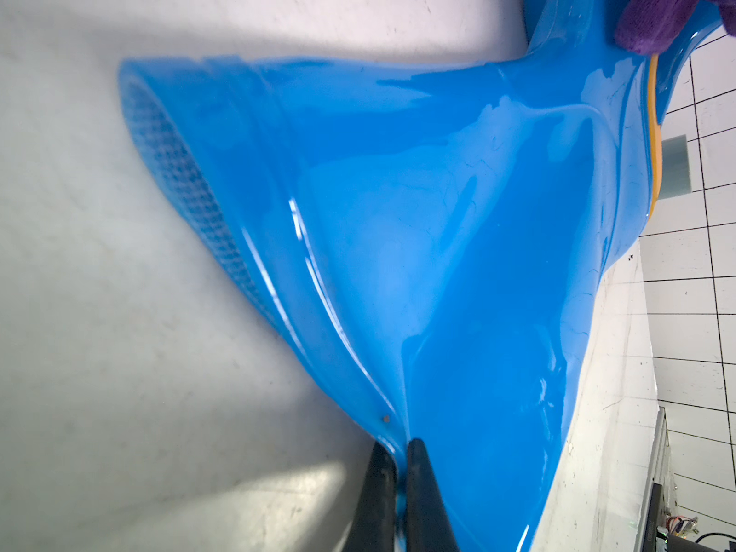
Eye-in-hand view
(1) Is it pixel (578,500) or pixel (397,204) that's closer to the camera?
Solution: Pixel (397,204)
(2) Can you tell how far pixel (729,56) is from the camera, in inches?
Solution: 17.7 in
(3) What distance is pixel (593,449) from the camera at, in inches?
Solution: 9.8 in
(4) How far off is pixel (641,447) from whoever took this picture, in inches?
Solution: 15.6 in
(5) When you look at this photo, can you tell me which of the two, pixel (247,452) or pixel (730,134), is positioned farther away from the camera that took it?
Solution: Pixel (730,134)
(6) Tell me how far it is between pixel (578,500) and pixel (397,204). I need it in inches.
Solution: 10.4 in
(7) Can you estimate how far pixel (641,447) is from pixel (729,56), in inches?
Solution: 22.9 in
